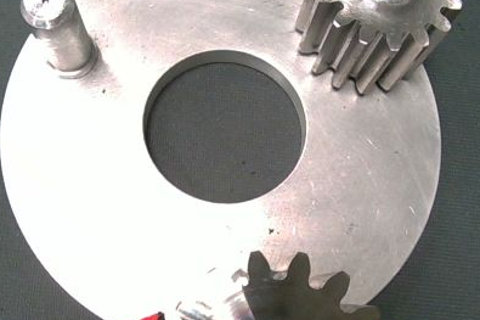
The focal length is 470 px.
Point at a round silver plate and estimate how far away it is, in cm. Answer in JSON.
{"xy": [122, 239], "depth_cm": 13.2}
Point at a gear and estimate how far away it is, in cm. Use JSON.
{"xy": [380, 5], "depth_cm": 12.0}
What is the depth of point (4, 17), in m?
0.150
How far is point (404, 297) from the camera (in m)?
0.139
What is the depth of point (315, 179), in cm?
13.8
